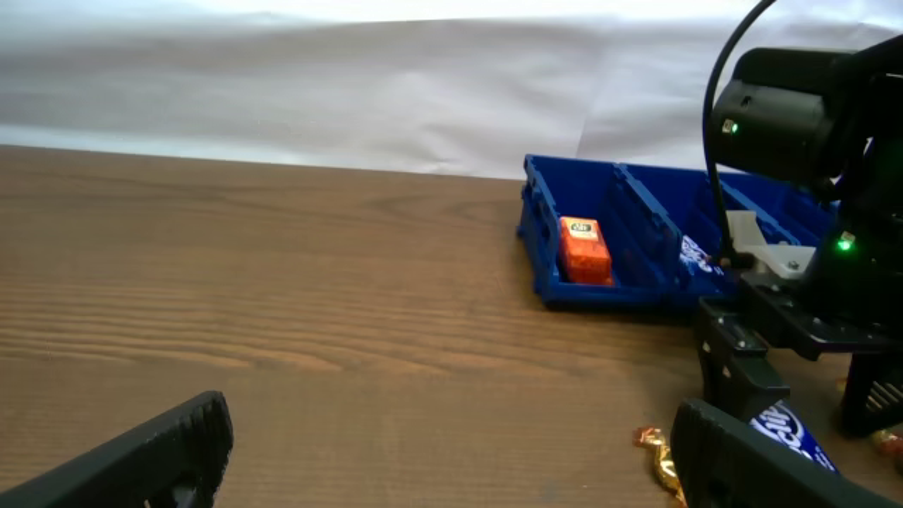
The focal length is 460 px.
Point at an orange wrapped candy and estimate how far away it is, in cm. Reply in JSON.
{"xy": [584, 247], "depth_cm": 39.8}
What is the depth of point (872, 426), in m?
0.29
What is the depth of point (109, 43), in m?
0.53
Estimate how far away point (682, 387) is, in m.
0.33
